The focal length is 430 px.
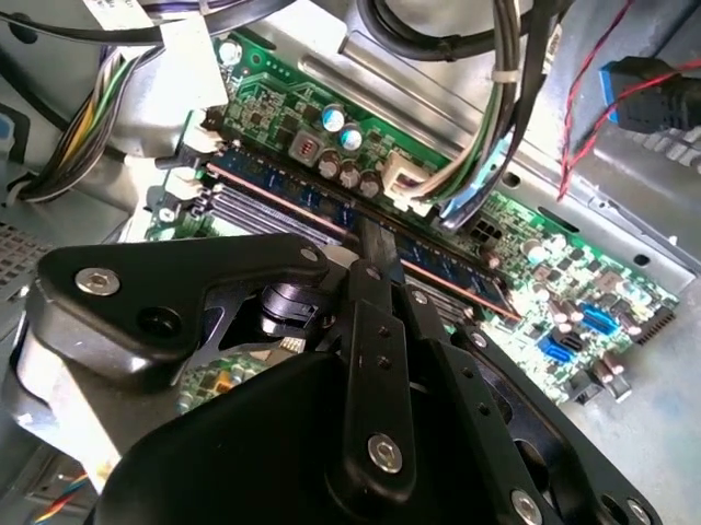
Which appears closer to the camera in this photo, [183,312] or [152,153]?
[183,312]

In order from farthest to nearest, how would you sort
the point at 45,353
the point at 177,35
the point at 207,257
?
the point at 177,35 → the point at 207,257 → the point at 45,353

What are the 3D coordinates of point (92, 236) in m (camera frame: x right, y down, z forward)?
(-0.103, -0.010, 0.173)

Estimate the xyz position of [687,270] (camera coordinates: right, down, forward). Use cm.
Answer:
(17.3, 0.5, 21.9)

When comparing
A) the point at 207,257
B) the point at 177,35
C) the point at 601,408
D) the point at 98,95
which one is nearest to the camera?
the point at 207,257

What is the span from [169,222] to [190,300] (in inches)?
4.94

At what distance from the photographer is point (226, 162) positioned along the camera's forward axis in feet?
0.501

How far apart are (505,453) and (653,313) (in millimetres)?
194

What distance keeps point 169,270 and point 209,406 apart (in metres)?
0.028

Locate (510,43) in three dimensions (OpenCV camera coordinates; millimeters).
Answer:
(40, -54, 106)

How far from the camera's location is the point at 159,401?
68mm

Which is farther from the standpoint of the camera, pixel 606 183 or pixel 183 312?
pixel 606 183

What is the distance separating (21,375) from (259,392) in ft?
0.131

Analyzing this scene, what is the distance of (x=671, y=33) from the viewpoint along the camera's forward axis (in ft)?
0.552

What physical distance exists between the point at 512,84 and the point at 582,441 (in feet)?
0.284

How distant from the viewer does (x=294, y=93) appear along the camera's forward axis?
0.164 m

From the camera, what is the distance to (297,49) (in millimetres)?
163

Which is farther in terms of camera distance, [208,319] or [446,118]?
[446,118]

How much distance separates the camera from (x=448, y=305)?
198 millimetres

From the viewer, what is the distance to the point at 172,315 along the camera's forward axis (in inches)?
2.86

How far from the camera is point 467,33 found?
166mm

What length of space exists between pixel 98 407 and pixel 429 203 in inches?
4.71

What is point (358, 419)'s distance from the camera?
6.6cm
